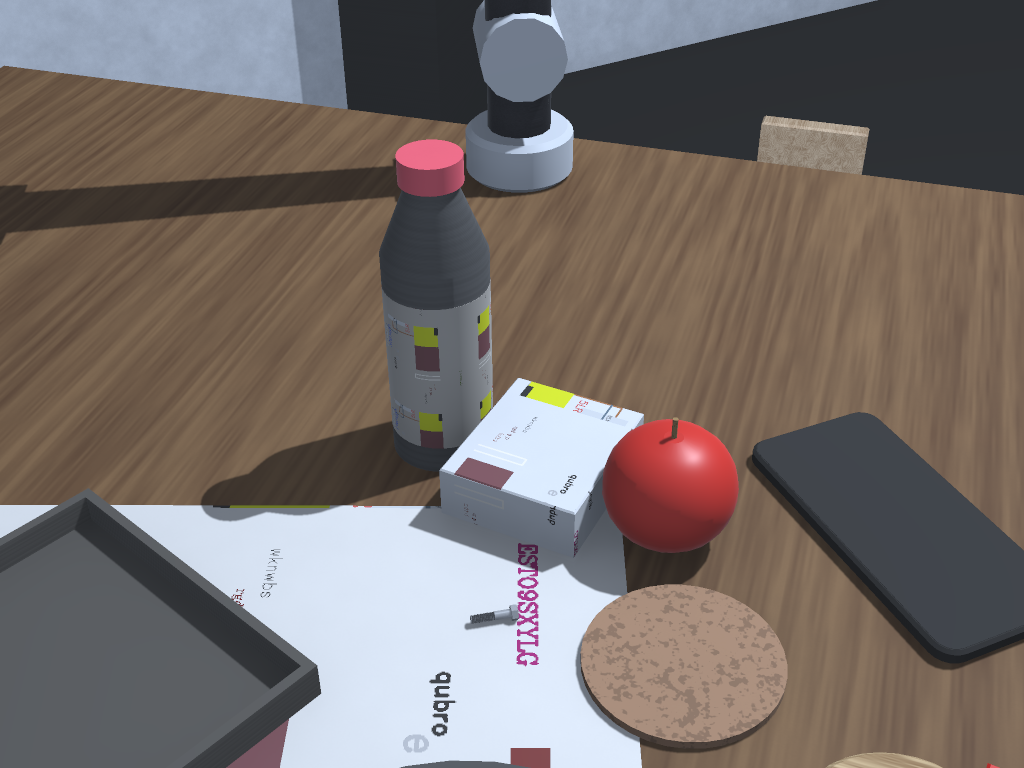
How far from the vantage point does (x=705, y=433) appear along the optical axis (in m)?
0.571

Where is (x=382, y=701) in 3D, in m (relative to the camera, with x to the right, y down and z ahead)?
(-0.053, 0.129, 0.517)

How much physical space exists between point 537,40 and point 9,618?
47.6 cm

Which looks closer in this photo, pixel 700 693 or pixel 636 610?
pixel 700 693

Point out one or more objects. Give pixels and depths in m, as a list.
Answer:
- bolt (496,615): 0.549 m
- bottle (435,307): 0.576 m

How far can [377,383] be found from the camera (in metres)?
0.695

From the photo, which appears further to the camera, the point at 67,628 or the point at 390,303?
the point at 390,303

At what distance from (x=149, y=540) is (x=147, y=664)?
0.205 ft

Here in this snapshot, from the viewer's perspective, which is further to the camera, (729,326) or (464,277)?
(729,326)

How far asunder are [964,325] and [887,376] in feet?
0.247

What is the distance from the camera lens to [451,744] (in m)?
0.500

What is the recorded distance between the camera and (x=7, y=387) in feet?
2.279

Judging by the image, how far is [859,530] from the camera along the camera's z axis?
586mm

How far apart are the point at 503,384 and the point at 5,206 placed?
1.305 feet

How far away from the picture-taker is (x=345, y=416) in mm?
671

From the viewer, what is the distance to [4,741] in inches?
19.64

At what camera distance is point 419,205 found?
56.0cm

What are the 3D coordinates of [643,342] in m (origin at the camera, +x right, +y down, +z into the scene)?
(0.075, -0.024, 0.725)
